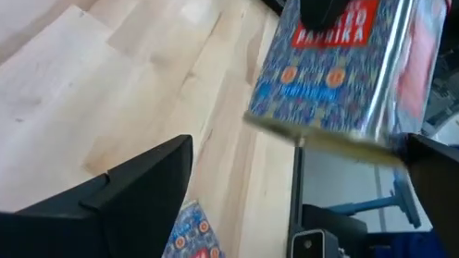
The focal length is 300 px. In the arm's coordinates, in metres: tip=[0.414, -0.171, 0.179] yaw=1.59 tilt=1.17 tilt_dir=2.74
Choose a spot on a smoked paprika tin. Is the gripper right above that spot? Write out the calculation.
Smoked paprika tin: at (342, 85)
Where the gripper would land: (300, 146)
Gap right in the image ≈ -0.004 m
Gap up in the image ≈ 0.012 m
Image right, in the arm's axes = (cos(yaw), sin(yaw)) = (cos(1.59), sin(1.59)) = (-0.019, 1.000)
Image up, in the arm's axes = (-sin(yaw), cos(yaw)) = (-1.000, -0.019)
Move = gap right × image right + gap up × image up = -0.004 × (-0.019, 1.000) + 0.012 × (-1.000, -0.019) = (-0.012, -0.004) m
New position = tip + move = (0.414, -0.171) + (-0.012, -0.004) = (0.402, -0.175) m
Distance to move = √((-0.012)² + (-0.004)²) = 0.013 m
Lined up (within 0.02 m)? 0.013 < 0.02, so yes
